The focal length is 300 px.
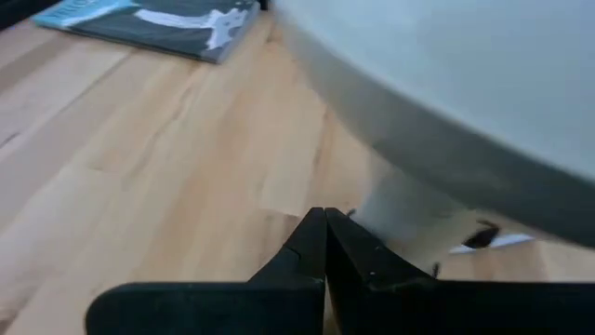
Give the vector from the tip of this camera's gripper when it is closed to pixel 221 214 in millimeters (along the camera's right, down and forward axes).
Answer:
(-63, 11, 95)

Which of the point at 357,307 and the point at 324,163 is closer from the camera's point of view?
the point at 357,307

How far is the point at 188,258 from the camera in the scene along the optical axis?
18.3 cm

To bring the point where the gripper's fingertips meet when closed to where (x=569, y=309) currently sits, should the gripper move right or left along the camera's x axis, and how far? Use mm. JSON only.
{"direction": "right", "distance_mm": 22}

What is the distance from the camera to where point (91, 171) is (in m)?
0.216

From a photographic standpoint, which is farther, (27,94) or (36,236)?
(27,94)

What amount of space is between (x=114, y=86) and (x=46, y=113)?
59mm

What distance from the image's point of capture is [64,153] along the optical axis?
224mm

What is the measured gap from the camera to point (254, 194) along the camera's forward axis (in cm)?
21.8

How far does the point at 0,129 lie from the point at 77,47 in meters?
0.127

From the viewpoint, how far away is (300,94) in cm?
30.0

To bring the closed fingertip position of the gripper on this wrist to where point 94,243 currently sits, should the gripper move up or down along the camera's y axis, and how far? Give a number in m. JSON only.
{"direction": "down", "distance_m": 0.026}

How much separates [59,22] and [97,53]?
0.069 meters

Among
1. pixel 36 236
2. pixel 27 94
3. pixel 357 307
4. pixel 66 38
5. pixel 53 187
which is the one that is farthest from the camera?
pixel 66 38

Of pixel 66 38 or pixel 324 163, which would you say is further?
pixel 66 38

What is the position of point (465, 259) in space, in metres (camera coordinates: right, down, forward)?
(0.112, 0.060, 0.203)

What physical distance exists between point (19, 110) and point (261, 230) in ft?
0.757

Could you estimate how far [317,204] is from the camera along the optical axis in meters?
0.219

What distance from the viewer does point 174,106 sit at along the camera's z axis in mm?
269

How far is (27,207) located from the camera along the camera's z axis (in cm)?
19.3

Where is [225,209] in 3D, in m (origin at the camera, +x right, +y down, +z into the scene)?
(-0.051, 0.027, 0.207)

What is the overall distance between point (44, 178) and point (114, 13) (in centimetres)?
24.2

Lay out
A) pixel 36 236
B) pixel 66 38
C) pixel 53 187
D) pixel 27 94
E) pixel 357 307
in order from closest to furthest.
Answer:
pixel 357 307, pixel 36 236, pixel 53 187, pixel 27 94, pixel 66 38

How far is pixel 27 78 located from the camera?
0.274 m

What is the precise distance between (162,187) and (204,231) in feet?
0.160

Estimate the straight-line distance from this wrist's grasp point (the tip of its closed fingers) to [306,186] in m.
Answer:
0.118

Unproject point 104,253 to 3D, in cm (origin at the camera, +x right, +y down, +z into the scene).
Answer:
(-11.7, 5.0, 17.9)
